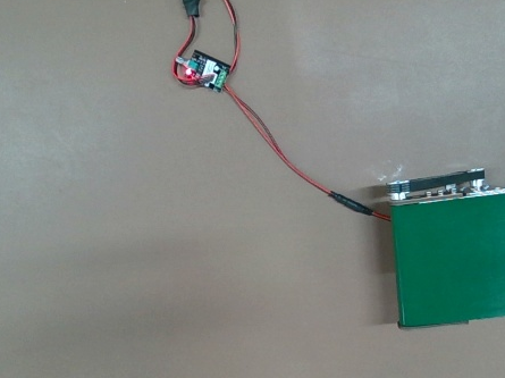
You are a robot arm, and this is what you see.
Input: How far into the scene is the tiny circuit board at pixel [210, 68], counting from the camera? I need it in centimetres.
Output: Roughly 53.8 cm from the viewpoint.
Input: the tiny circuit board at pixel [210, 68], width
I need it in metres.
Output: 0.034 m wide.
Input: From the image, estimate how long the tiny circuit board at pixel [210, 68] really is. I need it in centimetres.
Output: That's around 5.0 cm.
